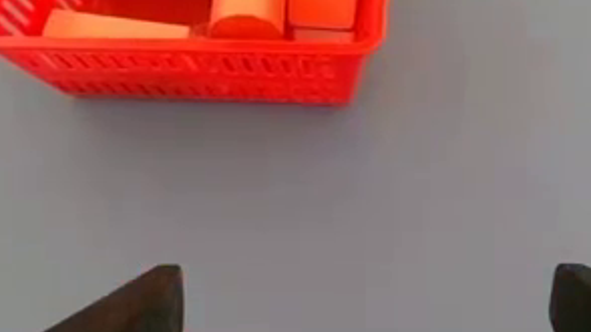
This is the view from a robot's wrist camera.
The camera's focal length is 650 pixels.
The distance between the lens and the spot at [228, 135] is 25.8 centimeters.
As the crow flies, the spot at [81, 318] to the spot at [228, 135] is 17.8 centimeters.
Seen from the camera, of the spot at [81, 318] and the spot at [53, 206] the further one is the spot at [53, 206].
distance from the spot at [407, 304] to the spot at [53, 206] is roughly 14.1 centimeters
Measured point to point, the spot at [234, 236] and the spot at [202, 161] are 3.4 centimeters apart.
The camera sees the spot at [234, 236] at a depth of 24.0 centimeters.
